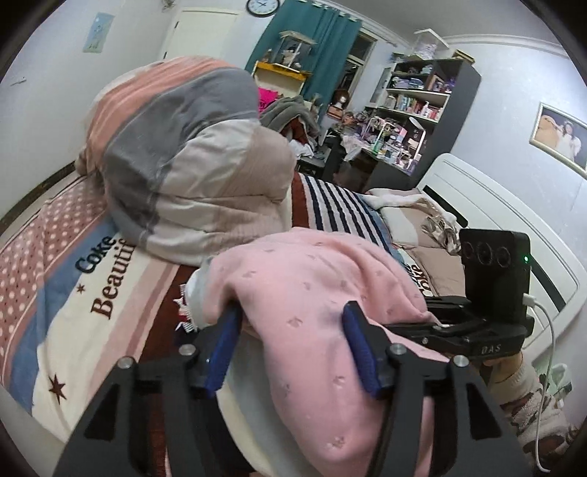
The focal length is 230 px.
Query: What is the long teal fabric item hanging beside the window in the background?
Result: A curtain
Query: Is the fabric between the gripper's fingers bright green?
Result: No, the fabric between the gripper's fingers is pink.
Query: camera to the rolled striped duvet at (191,158) distance pls
Answer in a sentence.
Result: That's 408 mm.
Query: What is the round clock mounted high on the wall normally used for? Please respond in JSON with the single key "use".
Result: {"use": "telling the time"}
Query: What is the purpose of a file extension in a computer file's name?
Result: A file extension indicates the format of the file, which helps the computer choose a suitable program to open it.
Query: How far away does point (184,179) sit from the point where this was shot? Tell me briefly.
Result: About 424 mm from the camera.
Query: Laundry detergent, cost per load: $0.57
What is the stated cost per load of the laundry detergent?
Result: $0.57
